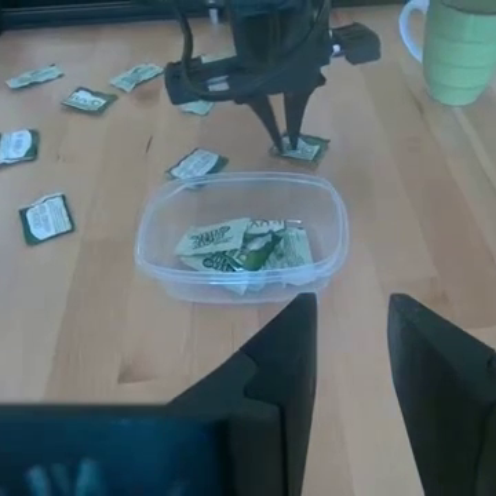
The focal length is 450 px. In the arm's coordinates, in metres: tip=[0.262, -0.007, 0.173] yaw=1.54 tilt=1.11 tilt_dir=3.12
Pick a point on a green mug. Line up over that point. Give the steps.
Green mug: at (469, 48)
Going straight down, the gripper lands: below the picture
Offset right in the picture ≈ 0.141 m
Offset up in the picture ≈ 0.371 m
Picture right, in the arm's axes = (cos(yaw), sin(yaw)) = (cos(1.54), sin(1.54)) = (0.031, 1.000)
Picture up, in the arm's axes = (-sin(yaw), cos(yaw)) = (-1.000, 0.031)
Move = offset right × picture right + offset up × picture up = 0.141 × (0.031, 1.000) + 0.371 × (-1.000, 0.031) = (-0.367, 0.153) m
Goal = tip + move = (0.262, -0.007) + (-0.367, 0.153) = (-0.105, 0.146) m
Length of the move = √((-0.367)² + 0.153²) = 0.398 m
Lined up before the move (within 0.02 m)? 0.398 ≥ 0.02, so no
